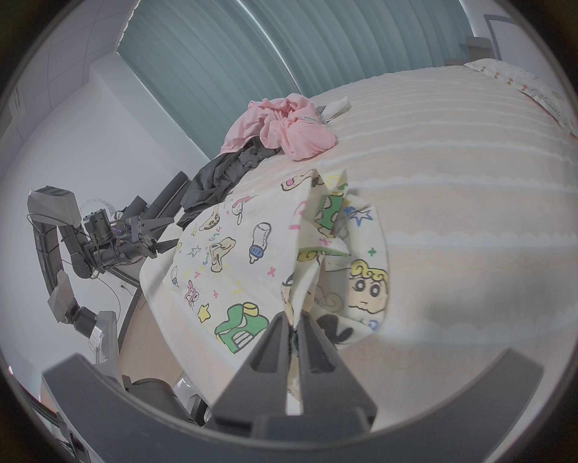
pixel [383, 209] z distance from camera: 0.147 m.
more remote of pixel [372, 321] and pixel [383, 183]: Pixel [383, 183].
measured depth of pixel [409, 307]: 0.087 m.
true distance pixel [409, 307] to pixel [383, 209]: 0.098 m.
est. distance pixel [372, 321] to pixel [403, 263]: 0.052 m.
